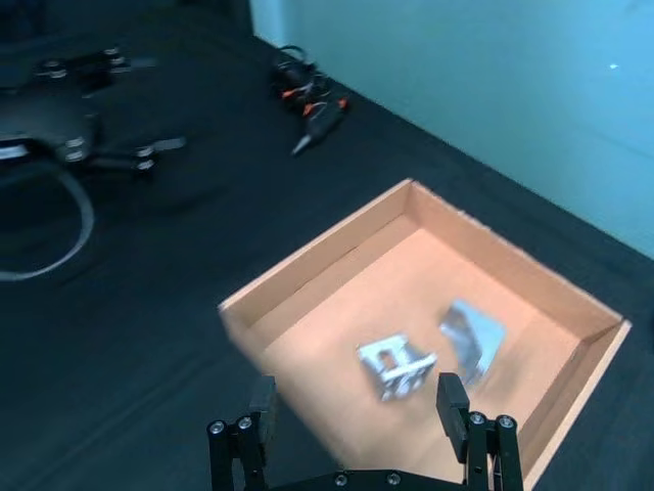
Do you think the spot at (311, 155) or the spot at (88, 364) is closer to the camera? Reply in plain English. In this photo, of the spot at (311, 155) and the spot at (88, 364), the one closer to the camera is the spot at (88, 364).
Do you think the spot at (398, 349) or the spot at (322, 113) is closer to the camera? Reply in plain English. In this photo, of the spot at (398, 349) and the spot at (322, 113), the one closer to the camera is the spot at (398, 349).
Do you think the box seen at (308, 277) or the spot at (407, 44) is closer to the camera? Reply in plain English. In this photo, of the box seen at (308, 277) and the spot at (407, 44), the one closer to the camera is the box seen at (308, 277).
